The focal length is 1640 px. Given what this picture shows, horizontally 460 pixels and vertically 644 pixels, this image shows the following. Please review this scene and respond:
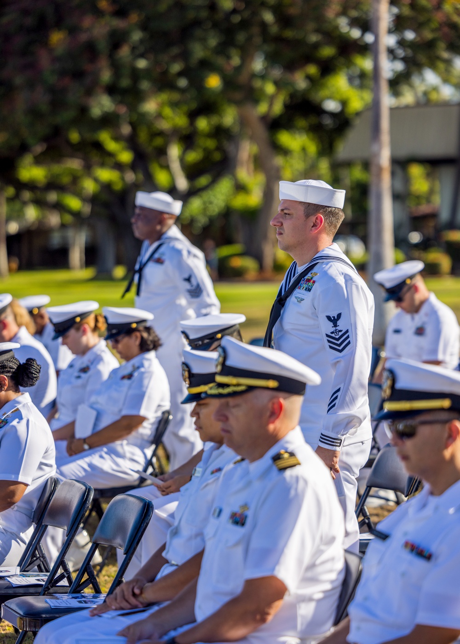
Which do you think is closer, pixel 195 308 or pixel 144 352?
pixel 144 352

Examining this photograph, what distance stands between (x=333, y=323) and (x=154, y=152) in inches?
2174

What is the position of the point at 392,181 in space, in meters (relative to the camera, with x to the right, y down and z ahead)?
(6.03, -5.23, 60.91)

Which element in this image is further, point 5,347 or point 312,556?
point 5,347

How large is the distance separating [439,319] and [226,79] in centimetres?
3430

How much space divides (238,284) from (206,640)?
48.0 meters

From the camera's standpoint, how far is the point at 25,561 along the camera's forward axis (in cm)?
833

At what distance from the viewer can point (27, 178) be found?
70.6 m

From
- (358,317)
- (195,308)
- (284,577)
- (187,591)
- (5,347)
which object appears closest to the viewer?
(284,577)

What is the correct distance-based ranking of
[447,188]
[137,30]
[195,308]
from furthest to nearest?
1. [447,188]
2. [137,30]
3. [195,308]

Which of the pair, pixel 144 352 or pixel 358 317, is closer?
pixel 358 317

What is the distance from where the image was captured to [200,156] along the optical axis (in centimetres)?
6712

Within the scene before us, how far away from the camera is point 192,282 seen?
13297 mm

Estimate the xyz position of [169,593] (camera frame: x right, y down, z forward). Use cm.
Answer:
(-23, 103, 623)

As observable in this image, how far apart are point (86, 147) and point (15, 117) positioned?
1444cm

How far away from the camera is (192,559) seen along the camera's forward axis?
6.16 meters

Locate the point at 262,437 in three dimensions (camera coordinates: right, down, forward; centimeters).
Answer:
(11, 38, 536)

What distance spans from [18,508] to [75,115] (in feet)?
125

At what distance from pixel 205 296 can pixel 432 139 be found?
44917 millimetres

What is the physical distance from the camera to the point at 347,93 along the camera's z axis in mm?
60812

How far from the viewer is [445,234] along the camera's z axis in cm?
5647

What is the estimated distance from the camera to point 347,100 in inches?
2381

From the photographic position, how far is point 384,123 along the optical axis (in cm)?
2955
